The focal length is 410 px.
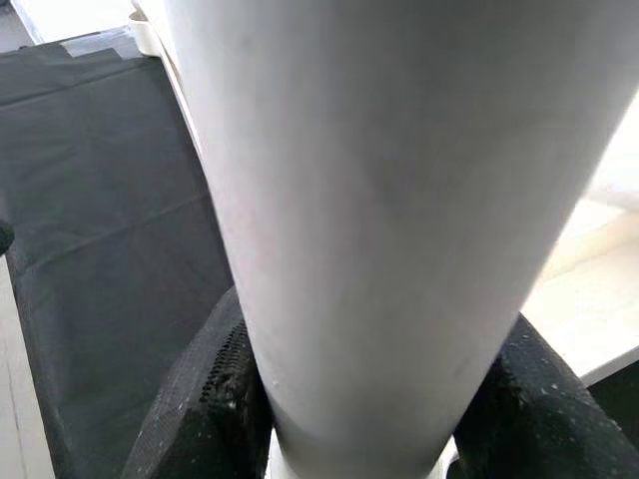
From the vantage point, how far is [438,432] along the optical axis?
0.06 metres

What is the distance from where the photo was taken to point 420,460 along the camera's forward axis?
0.07 meters

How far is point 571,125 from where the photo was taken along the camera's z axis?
40mm

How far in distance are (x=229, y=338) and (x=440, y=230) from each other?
4.1cm

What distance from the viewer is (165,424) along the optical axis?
58 mm

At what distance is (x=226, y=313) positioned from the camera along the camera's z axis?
75 mm

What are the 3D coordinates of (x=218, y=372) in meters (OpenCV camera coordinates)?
(-0.016, 0.022, 0.062)

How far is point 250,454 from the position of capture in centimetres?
6.3

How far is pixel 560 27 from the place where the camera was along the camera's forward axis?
3.3 centimetres

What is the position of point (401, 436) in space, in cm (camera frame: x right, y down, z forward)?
(1.2, 3.0, 6.0)

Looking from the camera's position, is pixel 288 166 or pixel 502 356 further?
pixel 502 356

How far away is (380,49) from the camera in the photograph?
0.111 feet

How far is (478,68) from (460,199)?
1.3cm

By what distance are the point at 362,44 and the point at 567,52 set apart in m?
0.02

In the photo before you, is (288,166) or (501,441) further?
(501,441)

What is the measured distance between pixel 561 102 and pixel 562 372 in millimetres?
45

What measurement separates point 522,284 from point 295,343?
32 millimetres

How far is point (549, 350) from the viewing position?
66 mm

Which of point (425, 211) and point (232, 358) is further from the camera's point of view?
point (232, 358)

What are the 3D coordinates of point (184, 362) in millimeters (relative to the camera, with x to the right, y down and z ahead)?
(-23, 22, 68)

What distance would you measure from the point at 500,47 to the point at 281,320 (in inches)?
1.53
